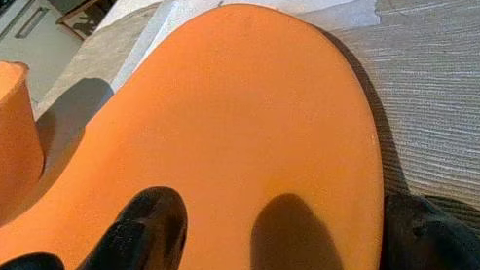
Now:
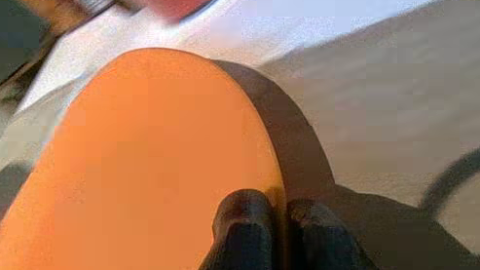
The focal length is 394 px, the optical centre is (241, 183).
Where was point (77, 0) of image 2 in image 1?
out of view
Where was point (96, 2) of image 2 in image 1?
out of view
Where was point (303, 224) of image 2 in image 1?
on the gripper
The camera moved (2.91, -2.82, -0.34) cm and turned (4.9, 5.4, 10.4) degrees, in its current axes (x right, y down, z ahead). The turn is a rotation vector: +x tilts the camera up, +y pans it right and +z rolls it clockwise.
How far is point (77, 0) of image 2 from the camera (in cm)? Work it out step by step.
Match in image 1: out of view, so can't triangulate
Depth: about 40.5 cm
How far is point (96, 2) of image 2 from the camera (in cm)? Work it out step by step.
Match in image 1: out of view, so can't triangulate
Depth: about 40.0 cm
